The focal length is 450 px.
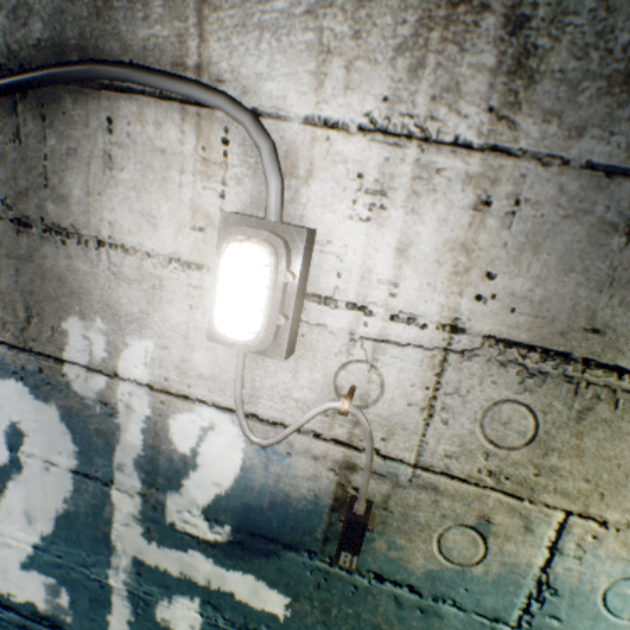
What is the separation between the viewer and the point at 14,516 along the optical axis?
1363 millimetres

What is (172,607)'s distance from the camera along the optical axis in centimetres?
127

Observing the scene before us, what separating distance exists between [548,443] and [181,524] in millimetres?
962

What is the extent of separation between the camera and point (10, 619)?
1.47 m

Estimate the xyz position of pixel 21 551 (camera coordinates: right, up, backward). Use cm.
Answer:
(-94, -76, -139)

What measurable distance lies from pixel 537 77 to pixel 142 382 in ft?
3.47

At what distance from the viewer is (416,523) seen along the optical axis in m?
1.02

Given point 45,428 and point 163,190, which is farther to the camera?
point 45,428

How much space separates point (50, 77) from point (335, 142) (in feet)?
1.99

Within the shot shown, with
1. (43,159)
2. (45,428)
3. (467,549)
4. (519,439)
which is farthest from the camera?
(45,428)

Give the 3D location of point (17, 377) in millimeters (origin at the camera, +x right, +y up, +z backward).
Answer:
(-825, -178, -1244)

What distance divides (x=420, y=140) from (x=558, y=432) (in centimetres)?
65

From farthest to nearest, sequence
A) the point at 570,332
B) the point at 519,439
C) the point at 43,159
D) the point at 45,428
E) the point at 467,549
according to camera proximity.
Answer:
the point at 45,428 → the point at 43,159 → the point at 467,549 → the point at 519,439 → the point at 570,332

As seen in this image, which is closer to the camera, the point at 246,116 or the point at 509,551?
the point at 246,116

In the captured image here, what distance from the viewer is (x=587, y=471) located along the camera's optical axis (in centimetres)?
90

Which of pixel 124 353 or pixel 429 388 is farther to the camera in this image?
pixel 124 353

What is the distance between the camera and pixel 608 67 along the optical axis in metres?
0.74

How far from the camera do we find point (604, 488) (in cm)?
90

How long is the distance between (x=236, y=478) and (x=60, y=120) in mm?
935

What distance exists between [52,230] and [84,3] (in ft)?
1.58

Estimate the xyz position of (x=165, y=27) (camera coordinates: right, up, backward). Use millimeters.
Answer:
(-288, 550, -919)

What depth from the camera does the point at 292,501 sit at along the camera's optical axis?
110cm

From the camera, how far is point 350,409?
0.89 meters
